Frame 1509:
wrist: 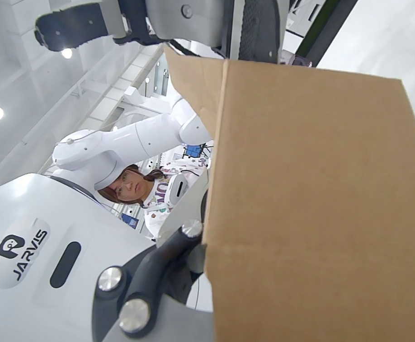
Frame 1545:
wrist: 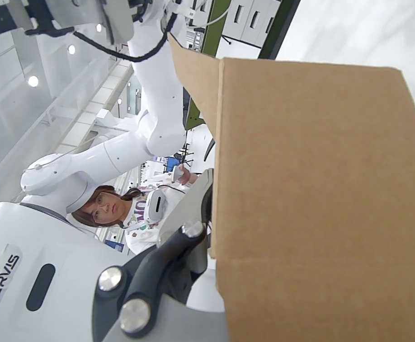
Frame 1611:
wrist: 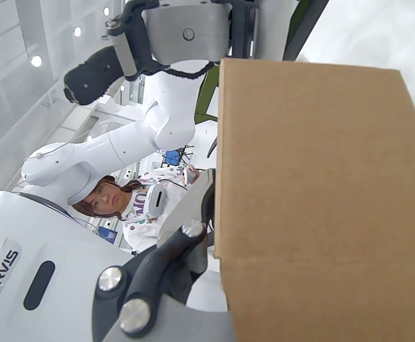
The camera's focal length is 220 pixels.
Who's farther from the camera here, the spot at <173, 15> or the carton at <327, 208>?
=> Looks like the spot at <173, 15>.
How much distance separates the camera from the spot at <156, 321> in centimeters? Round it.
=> 6 cm or so.
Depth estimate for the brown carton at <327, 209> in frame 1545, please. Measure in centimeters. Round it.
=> Roughly 6 cm.
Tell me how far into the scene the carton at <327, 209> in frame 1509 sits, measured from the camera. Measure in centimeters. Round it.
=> 6 cm from the camera.
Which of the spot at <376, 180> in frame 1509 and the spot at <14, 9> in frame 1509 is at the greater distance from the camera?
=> I think the spot at <14, 9> in frame 1509.
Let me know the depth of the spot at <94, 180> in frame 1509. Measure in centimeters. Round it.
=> Approximately 52 cm.
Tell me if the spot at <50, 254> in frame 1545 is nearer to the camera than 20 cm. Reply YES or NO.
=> NO.
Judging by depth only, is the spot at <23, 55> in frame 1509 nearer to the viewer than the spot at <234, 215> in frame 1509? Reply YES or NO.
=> NO.
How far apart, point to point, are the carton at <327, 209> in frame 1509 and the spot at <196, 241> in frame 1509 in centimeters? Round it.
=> Around 5 cm.
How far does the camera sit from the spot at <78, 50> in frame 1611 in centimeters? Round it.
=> Its depth is about 514 cm.
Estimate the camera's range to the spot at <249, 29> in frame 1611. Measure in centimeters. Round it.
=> Somewhere near 13 cm.
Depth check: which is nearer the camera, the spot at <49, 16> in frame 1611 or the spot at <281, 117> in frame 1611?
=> Going with the spot at <281, 117> in frame 1611.
